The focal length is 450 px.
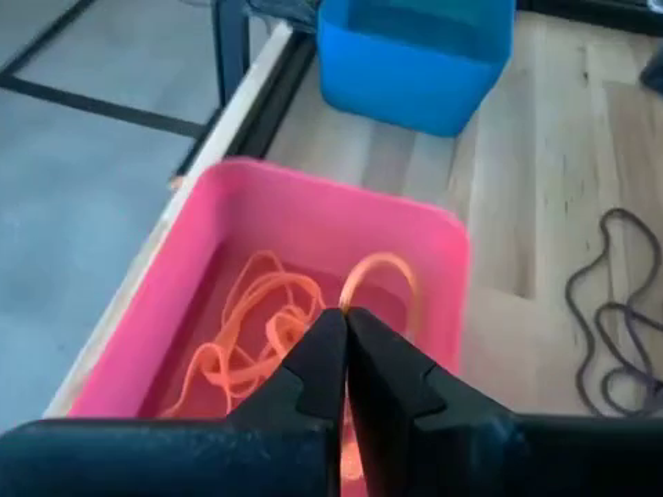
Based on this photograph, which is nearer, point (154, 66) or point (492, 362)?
point (492, 362)

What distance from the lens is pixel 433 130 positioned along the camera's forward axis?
1.083ft

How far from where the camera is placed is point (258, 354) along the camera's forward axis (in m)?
0.220

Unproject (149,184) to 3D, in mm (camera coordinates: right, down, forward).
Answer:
(-564, -199, 1358)

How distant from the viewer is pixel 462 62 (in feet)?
0.908

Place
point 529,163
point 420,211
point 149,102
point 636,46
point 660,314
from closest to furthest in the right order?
1. point 420,211
2. point 660,314
3. point 529,163
4. point 636,46
5. point 149,102

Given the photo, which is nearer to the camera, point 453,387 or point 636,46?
point 453,387

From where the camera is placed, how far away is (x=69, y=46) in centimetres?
169.0

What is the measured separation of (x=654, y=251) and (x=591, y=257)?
4.4 centimetres

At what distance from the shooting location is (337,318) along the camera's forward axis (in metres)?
0.099

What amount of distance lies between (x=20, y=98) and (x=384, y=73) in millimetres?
1703

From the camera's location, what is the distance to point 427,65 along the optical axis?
0.285 m

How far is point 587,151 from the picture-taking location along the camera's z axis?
342 millimetres

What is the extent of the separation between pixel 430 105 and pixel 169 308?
21.9cm

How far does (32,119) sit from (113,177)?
0.411m

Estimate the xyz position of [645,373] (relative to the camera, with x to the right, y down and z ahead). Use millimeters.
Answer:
(169, 67, 247)

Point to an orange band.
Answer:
[380,260]

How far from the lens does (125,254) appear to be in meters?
1.215
